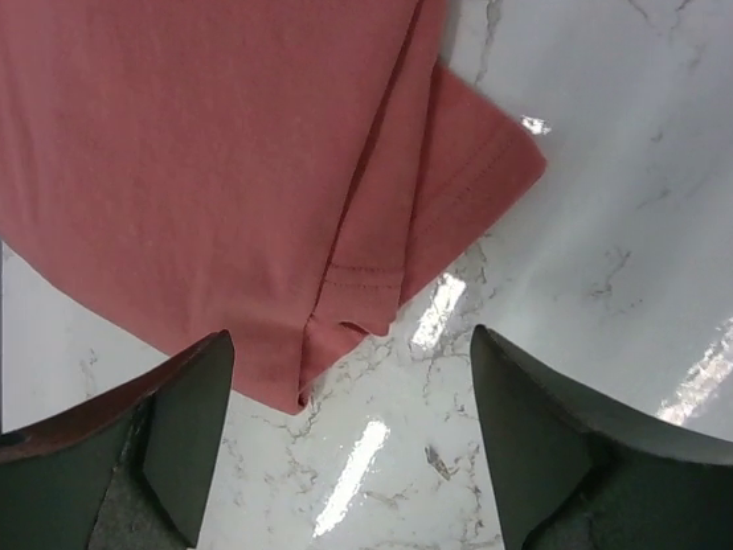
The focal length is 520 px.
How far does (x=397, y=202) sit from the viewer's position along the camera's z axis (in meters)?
0.172

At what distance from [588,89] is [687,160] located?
0.033m

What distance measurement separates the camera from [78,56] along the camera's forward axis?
0.200m

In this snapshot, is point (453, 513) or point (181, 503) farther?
point (453, 513)

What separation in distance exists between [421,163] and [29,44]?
0.596 ft

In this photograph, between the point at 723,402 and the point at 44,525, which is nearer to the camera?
the point at 44,525

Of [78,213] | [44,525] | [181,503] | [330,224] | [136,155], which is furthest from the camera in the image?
[78,213]

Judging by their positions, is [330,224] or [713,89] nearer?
[713,89]

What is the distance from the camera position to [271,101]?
0.168 metres

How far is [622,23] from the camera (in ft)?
0.458

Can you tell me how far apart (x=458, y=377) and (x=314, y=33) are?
5.02 inches

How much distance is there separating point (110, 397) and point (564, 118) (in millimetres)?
139

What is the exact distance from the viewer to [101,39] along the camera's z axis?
7.58 inches

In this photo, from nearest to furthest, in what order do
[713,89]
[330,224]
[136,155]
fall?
[713,89]
[330,224]
[136,155]

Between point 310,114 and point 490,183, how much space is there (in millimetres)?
61

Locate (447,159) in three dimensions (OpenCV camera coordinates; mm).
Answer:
(26, -37, 168)

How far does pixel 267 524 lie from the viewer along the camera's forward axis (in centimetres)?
27.4

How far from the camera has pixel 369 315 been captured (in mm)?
186

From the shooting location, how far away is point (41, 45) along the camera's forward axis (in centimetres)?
21.4

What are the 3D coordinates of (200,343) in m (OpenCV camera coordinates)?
(-0.043, 0.018, 0.132)

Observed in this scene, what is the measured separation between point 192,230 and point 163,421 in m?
0.114

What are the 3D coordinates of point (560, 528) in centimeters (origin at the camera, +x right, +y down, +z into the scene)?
(3.2, 4.2, 8.6)

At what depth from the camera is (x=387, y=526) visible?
9.18 inches
